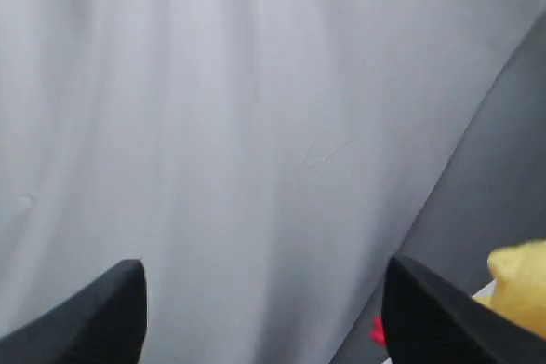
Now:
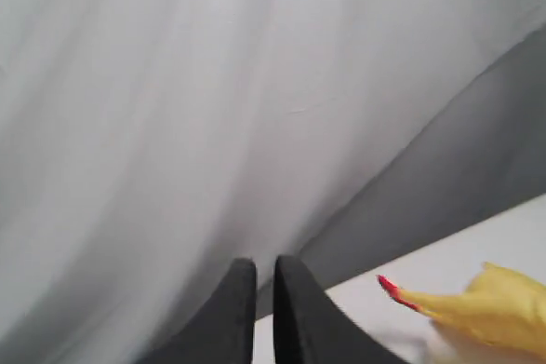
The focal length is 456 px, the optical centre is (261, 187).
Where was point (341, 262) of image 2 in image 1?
hidden
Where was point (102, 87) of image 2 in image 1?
[118, 182]
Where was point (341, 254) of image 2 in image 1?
hidden
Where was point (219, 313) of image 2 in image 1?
on the gripper
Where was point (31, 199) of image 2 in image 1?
hidden
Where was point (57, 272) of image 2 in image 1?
out of view
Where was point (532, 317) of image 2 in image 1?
out of view
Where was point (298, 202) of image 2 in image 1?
[335, 244]
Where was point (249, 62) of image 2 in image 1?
[248, 121]
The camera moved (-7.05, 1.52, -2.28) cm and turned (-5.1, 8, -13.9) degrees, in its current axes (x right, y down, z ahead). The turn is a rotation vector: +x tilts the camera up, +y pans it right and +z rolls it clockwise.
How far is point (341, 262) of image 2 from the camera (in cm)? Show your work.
Same point in image 1: hidden, so can't triangulate
Depth by eye ≈ 92.1 cm
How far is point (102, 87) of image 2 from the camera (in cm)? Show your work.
Same point in image 1: (118, 182)
Lens distortion: small
Without the rotation = (118, 182) rotated by (5.1, -8, 13.9) degrees = (54, 96)
Shift in x = 54 - 102 = -48 px
Pixels from centre = 54 - 261 = -207 px
Depth = (focal length * move right - pixels from centre * move ahead) / shift = (456 * (-7.05) - (-207) * (-2.28)) / (-48) = (-3214.8 - 471.96) / (-48) = -3686.76 / (-48) = 76.8 cm
